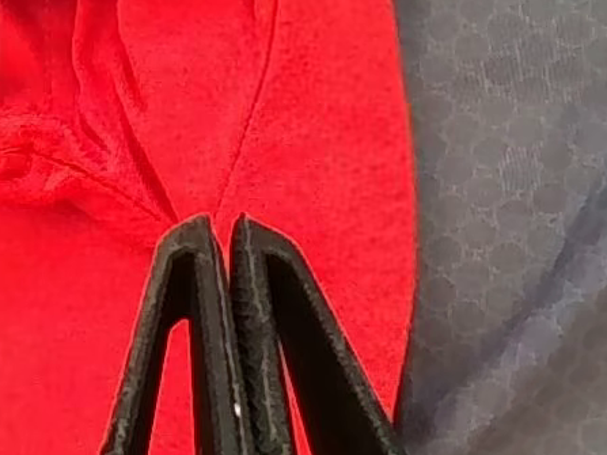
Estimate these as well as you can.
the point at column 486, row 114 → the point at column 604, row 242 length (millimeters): 36
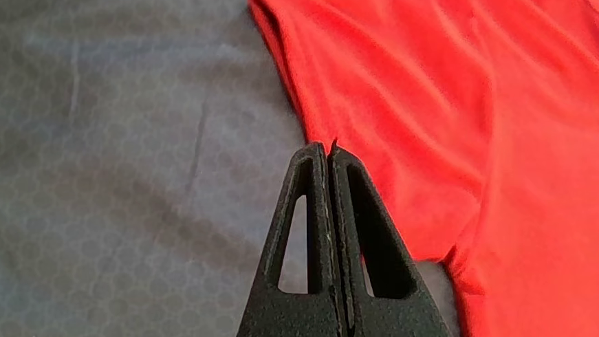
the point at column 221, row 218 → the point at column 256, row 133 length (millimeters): 42
